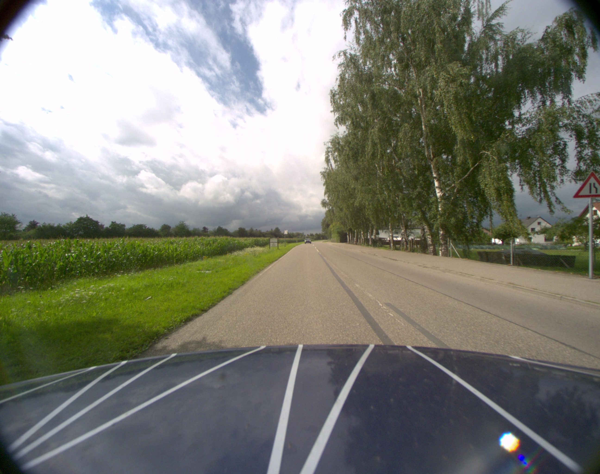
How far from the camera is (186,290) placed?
260 inches

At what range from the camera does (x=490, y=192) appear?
8.86m

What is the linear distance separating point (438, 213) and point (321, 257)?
28.4ft

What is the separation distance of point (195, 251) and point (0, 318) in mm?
12090

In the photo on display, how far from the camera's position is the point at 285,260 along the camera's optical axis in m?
15.1

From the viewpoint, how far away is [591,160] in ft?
23.9

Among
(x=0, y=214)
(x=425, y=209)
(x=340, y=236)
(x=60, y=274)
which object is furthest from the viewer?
(x=0, y=214)

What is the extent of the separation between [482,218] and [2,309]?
18.3m

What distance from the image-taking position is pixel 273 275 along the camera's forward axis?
9406 millimetres

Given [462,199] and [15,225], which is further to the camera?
[15,225]

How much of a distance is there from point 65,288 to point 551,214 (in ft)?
58.9

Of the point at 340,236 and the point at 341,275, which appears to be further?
the point at 340,236

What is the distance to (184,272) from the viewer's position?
32.5 ft

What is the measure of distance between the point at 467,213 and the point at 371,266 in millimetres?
7069

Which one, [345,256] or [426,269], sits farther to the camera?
[345,256]

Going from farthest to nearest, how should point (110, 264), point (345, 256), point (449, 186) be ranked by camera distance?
point (345, 256) > point (449, 186) > point (110, 264)

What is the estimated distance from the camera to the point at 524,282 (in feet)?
21.1

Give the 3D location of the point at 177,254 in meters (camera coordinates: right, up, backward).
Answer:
(-8.31, -0.99, -14.16)

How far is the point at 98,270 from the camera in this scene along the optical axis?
30.9 feet

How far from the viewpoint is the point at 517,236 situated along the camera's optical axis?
9.01m

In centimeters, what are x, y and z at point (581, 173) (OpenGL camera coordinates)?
(1004, 236, -755)

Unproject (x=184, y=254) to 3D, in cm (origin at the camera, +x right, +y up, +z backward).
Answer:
(-830, -106, -1502)

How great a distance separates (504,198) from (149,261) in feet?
56.8
